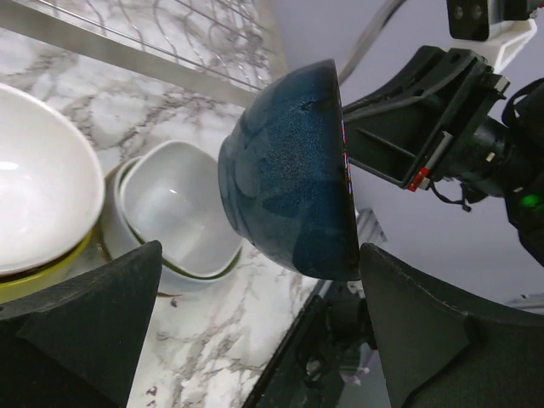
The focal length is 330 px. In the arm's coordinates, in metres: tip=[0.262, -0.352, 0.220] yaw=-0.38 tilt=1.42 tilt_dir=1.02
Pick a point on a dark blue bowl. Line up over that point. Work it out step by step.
Dark blue bowl: pixel (286, 186)
Spot straight below the gripper: (81, 307)
Error right in the picture: about -0.007 m (as if seen from straight overhead; perspective puts the point's pixel right of the landing spot)
Error up in the picture: about 0.022 m
Picture right, in the arm's axes = (cos(yaw), sin(yaw)) = (cos(-0.38), sin(-0.38)) = (0.929, -0.371)
Picture up, in the arm's axes = (-sin(yaw), cos(yaw)) = (0.371, 0.929)
Move = error right * picture right + error up * picture up = -0.007 * (0.929, -0.371) + 0.022 * (0.371, 0.929) = (0.002, 0.023) m
Target = tip + move = (0.262, -0.352) + (0.002, 0.023) = (0.264, -0.329) m
Length of the move = sqrt(0.002^2 + 0.023^2) = 0.023 m
Lined up before the move (within 0.02 m)? 0.023 >= 0.02, so no
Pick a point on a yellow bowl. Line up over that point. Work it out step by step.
Yellow bowl: pixel (36, 280)
Spot straight below the gripper: (81, 307)
Error right in the picture: about -0.056 m
Error up in the picture: about -0.004 m
Picture right, in the arm's axes = (cos(yaw), sin(yaw)) = (cos(-0.38), sin(-0.38)) = (0.929, -0.371)
Picture up, in the arm's axes = (-sin(yaw), cos(yaw)) = (0.371, 0.929)
Move = error right * picture right + error up * picture up = -0.056 * (0.929, -0.371) + (-0.004) * (0.371, 0.929) = (-0.054, 0.017) m
Target = tip + move = (0.262, -0.352) + (-0.054, 0.017) = (0.208, -0.335) m
Length of the move = sqrt((-0.054)^2 + 0.017^2) = 0.057 m
Lined up before the move (within 0.02 m)? 0.057 >= 0.02, so no
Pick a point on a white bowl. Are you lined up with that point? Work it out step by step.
White bowl: pixel (171, 199)
Spot straight below the gripper: (81, 307)
Error right in the picture: about 0.028 m
Error up in the picture: about 0.088 m
Picture right, in the arm's axes = (cos(yaw), sin(yaw)) = (cos(-0.38), sin(-0.38)) = (0.929, -0.371)
Picture up, in the arm's axes = (-sin(yaw), cos(yaw)) = (0.371, 0.929)
Move = error right * picture right + error up * picture up = 0.028 * (0.929, -0.371) + 0.088 * (0.371, 0.929) = (0.059, 0.071) m
Target = tip + move = (0.262, -0.352) + (0.059, 0.071) = (0.321, -0.281) m
Length of the move = sqrt(0.059^2 + 0.071^2) = 0.092 m
Lined up (within 0.02 m)? 0.092 >= 0.02, so no
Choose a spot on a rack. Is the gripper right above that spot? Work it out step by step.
Rack: pixel (216, 48)
Spot straight below the gripper: (81, 307)
Error right in the picture: about 0.089 m
Error up in the picture: about 0.386 m
Picture right, in the arm's axes = (cos(yaw), sin(yaw)) = (cos(-0.38), sin(-0.38)) = (0.929, -0.371)
Picture up, in the arm's axes = (-sin(yaw), cos(yaw)) = (0.371, 0.929)
Move = error right * picture right + error up * picture up = 0.089 * (0.929, -0.371) + 0.386 * (0.371, 0.929) = (0.226, 0.326) m
Target = tip + move = (0.262, -0.352) + (0.226, 0.326) = (0.488, -0.026) m
Length of the move = sqrt(0.226^2 + 0.326^2) = 0.397 m
Lined up (within 0.02 m)? 0.397 >= 0.02, so no
